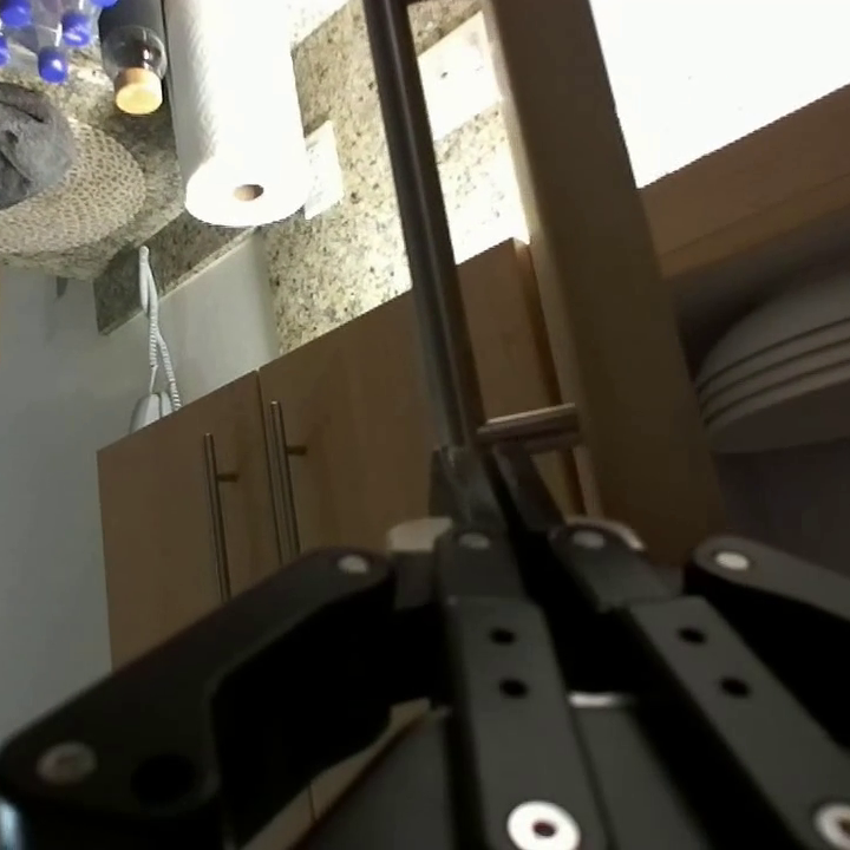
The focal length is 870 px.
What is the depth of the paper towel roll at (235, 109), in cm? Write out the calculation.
Real size ≈ 14.9 cm
Edges: (172, 118), (297, 101)
Apparent size = √((297 − 172)² + (118 − 101)²) = 126 px
Distance from the camera = focal length × real size ÷ apparent size = 870 × 14.9 ÷ 126 = 102.9 cm
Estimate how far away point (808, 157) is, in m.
0.473
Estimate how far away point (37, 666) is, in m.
1.634
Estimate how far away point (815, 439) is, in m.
0.642
